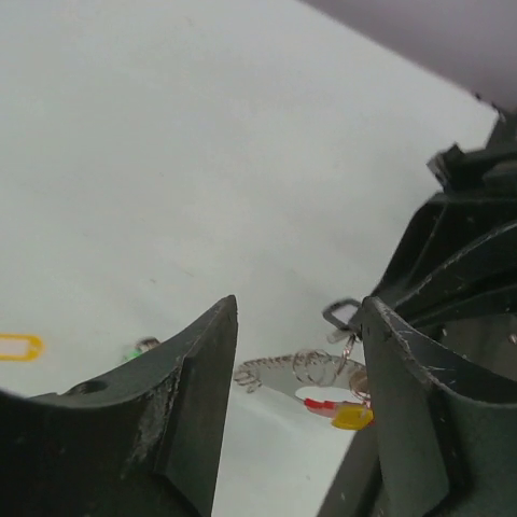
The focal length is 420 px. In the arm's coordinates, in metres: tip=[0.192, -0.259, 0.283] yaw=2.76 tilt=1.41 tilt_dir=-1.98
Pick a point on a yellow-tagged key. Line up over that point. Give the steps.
Yellow-tagged key: at (1, 347)
Going straight down, the gripper lands at: (247, 428)
Offset right in the picture ≈ -0.220 m
Offset up in the picture ≈ 0.060 m
Picture right, in the arm's axes = (cos(yaw), sin(yaw)) = (cos(2.76), sin(2.76)) = (-0.928, 0.372)
Picture up, in the arm's axes = (-sin(yaw), cos(yaw)) = (-0.372, -0.928)
Move = offset right * picture right + offset up * picture up = -0.220 * (-0.928, 0.372) + 0.060 * (-0.372, -0.928) = (0.182, -0.138) m
Goal = tip + move = (0.192, -0.259) + (0.182, -0.138) = (0.374, -0.397) m
Distance to move = sqrt(0.182^2 + (-0.138)^2) = 0.228 m
Lined up to begin with (within 0.02 m)? 0.228 >= 0.02, so no
